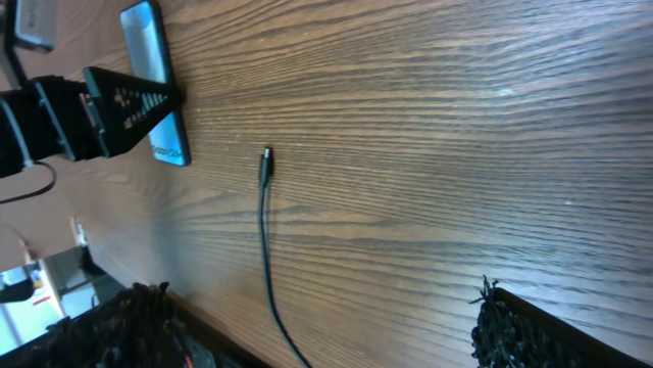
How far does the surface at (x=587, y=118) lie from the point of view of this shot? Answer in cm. Approx. 12.9cm.
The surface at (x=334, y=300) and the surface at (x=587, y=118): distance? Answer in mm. Approx. 202mm.
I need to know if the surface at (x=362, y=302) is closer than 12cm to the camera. No.
